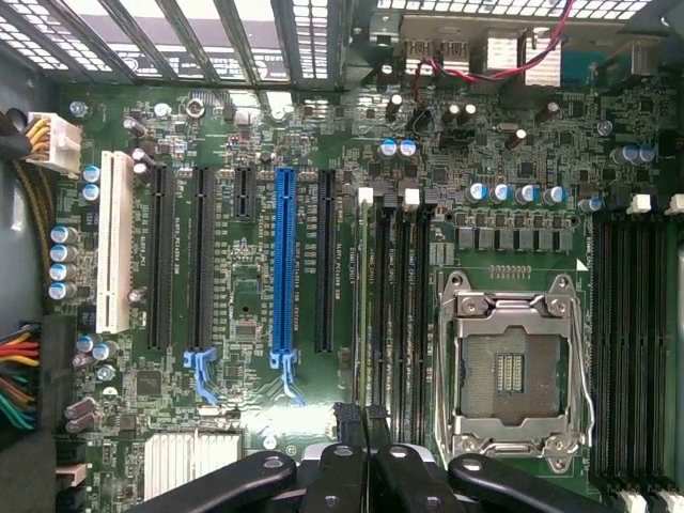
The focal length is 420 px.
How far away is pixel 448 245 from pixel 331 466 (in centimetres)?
14.9

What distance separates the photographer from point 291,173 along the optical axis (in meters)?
0.21

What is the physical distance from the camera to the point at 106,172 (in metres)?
0.20

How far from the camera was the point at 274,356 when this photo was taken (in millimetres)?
203

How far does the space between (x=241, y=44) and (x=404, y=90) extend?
8.6cm

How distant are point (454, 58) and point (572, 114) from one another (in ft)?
0.24

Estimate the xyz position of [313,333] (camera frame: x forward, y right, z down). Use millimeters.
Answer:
(215, -14, 37)

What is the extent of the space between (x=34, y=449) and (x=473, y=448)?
20.0 centimetres

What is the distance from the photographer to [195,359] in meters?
0.20

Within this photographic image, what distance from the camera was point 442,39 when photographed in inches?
7.87

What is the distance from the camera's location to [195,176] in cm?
20.8

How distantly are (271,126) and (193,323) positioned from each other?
0.11 metres

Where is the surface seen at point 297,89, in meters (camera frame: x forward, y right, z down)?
(0.216, -0.022, -0.089)

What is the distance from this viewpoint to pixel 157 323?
0.20 m

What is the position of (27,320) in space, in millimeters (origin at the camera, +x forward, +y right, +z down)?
(200, -151, 28)

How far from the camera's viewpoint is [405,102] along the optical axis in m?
0.22

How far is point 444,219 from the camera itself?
0.22 meters

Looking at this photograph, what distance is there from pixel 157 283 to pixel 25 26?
0.383 ft
